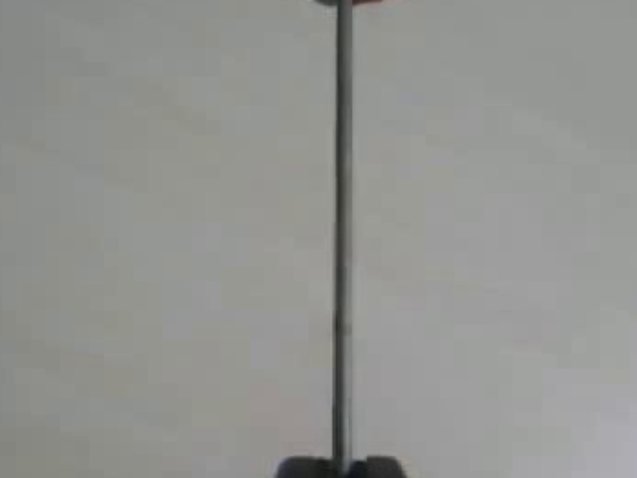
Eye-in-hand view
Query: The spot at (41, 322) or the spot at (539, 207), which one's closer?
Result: the spot at (41, 322)
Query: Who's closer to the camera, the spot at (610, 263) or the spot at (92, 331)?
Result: the spot at (92, 331)
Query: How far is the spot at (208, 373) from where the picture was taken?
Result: 291 mm
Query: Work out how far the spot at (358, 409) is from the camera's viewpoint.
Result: 304 mm
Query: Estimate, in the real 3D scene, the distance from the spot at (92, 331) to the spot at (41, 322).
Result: 15 mm
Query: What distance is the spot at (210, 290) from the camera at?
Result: 294 mm
